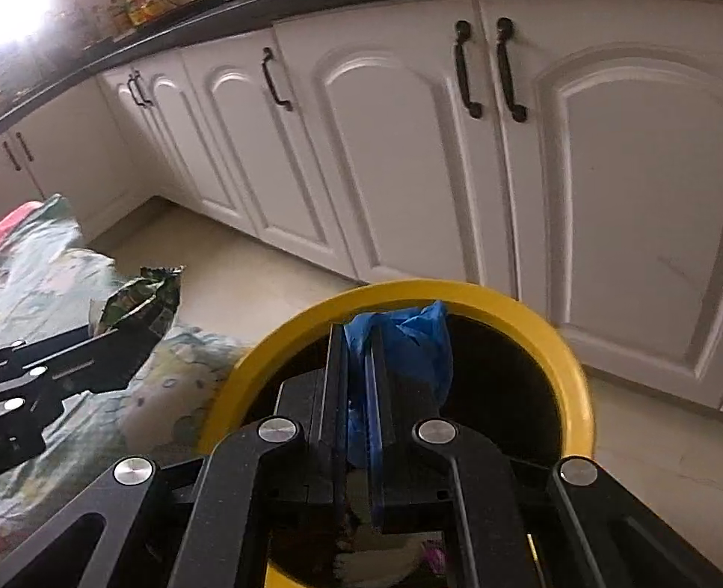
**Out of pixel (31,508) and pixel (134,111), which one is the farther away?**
Pixel (134,111).

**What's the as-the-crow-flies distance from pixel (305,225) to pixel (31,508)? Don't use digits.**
Eight hundred eighty-six millimetres.

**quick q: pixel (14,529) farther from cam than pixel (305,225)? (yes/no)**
No.

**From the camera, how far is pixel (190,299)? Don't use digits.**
One thousand three hundred fifty-six millimetres.

